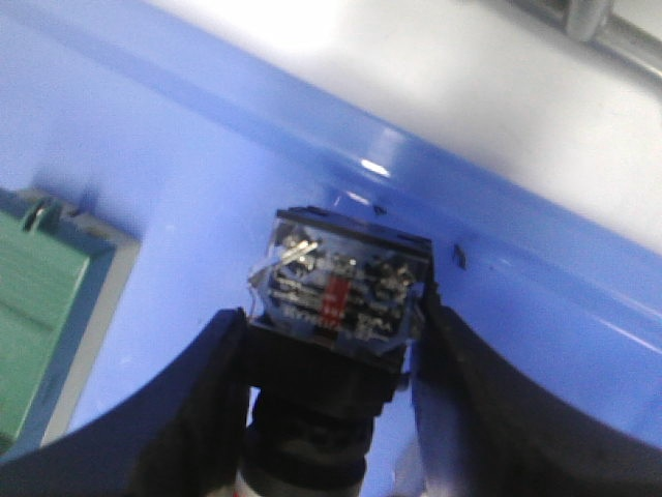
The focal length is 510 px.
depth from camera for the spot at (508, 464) The spot at (508, 464) sits about 68 millimetres away.
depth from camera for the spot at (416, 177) Estimated at 132 millimetres.
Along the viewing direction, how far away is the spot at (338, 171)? It's about 155 millimetres away.
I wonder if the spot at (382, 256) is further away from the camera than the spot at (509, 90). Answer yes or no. No
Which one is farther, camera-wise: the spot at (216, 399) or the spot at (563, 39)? The spot at (563, 39), I'd say.
